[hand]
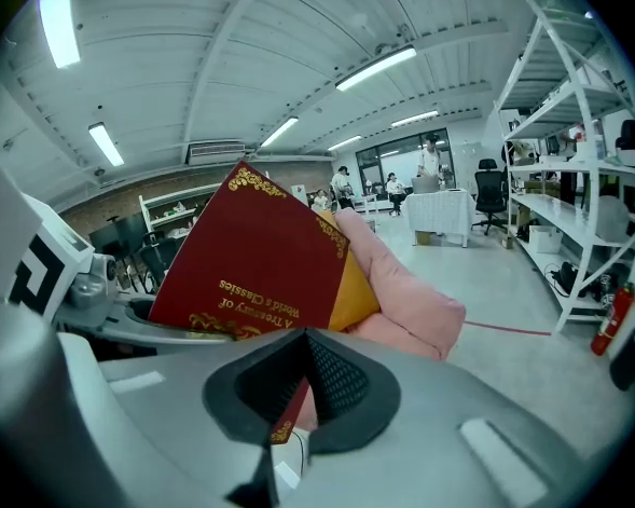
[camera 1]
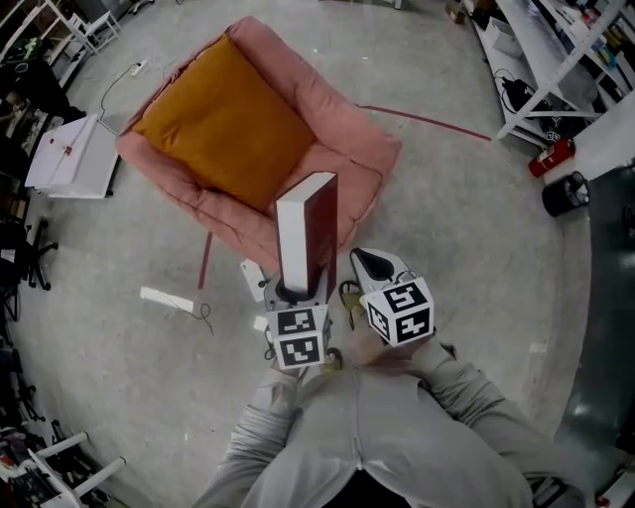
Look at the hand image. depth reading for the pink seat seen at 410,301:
0.493 m
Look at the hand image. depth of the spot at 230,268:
0.124 m
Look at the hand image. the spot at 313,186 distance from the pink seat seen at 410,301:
5.630 m
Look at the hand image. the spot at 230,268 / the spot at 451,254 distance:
2.465 m
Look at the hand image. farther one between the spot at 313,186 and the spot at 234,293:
the spot at 313,186
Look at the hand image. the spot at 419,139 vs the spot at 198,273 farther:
the spot at 419,139
